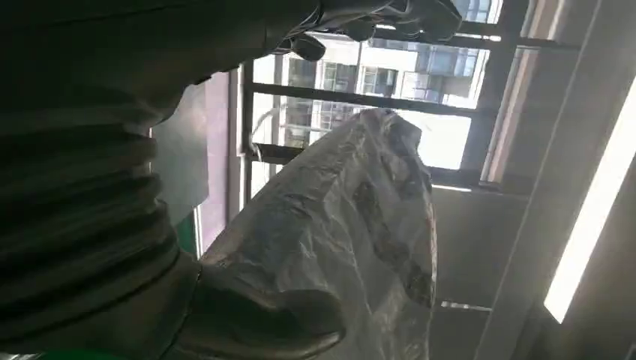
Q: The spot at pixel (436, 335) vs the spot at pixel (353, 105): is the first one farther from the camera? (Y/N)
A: Y
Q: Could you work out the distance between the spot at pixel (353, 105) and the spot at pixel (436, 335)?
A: 2.53 m
